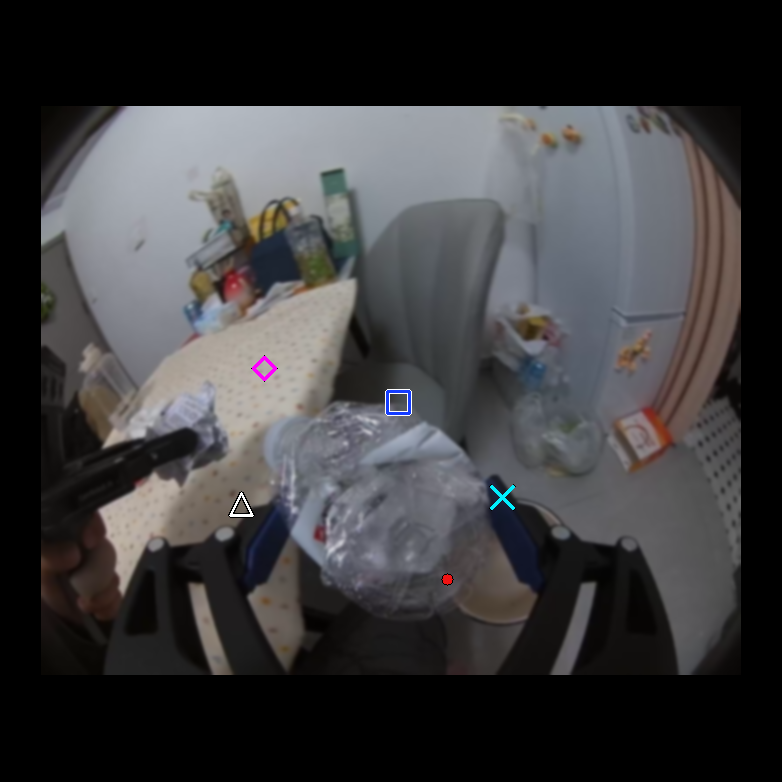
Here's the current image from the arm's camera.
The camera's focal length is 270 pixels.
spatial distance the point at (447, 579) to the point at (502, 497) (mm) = 41
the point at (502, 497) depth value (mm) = 93
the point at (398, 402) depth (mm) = 689
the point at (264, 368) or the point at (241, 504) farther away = point at (264, 368)
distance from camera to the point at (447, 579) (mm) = 92
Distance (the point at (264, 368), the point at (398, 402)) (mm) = 384
